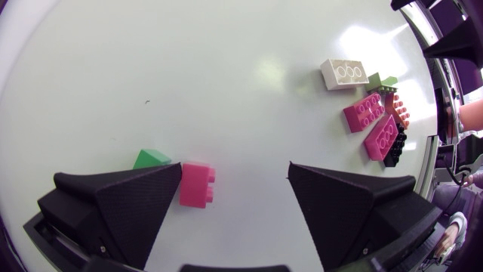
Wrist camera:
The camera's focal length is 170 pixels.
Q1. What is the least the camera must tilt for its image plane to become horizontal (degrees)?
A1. 11

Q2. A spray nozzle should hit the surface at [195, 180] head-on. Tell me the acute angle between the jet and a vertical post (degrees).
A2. 1

